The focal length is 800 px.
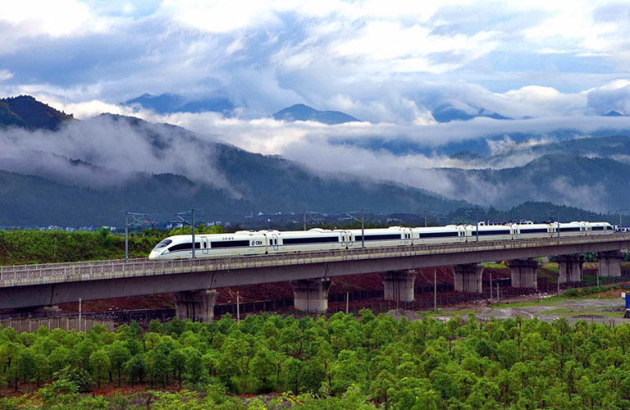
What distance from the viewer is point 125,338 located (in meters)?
64.7

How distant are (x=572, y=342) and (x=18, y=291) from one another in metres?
51.8

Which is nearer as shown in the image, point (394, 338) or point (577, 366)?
point (577, 366)

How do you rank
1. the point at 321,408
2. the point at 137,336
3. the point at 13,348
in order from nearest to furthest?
the point at 321,408 → the point at 13,348 → the point at 137,336

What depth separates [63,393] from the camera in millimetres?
51094

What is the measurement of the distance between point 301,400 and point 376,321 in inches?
1093

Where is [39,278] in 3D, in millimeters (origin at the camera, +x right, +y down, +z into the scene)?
(-26880, 7171, 78562)

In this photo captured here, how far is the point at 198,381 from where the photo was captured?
5497cm

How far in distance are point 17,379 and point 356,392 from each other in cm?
2329

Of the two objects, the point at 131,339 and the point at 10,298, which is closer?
the point at 131,339

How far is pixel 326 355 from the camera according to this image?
59.4m

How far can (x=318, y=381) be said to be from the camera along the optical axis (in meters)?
54.8

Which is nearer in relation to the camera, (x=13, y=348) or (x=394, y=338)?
(x=13, y=348)

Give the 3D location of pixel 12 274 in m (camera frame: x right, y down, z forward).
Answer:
(-29.52, 6.77, 78.56)

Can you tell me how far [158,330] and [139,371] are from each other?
1686cm

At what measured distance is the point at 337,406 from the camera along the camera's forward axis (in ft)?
145

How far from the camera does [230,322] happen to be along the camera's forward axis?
251 feet

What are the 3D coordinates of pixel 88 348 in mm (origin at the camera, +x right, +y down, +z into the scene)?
(-15950, 10124, 56562)

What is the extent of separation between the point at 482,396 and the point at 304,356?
18.4m

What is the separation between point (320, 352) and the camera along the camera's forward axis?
60094 millimetres

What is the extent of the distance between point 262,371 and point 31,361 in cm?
1553

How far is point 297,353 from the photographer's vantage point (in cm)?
6581

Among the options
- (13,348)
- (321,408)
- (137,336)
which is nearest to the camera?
(321,408)
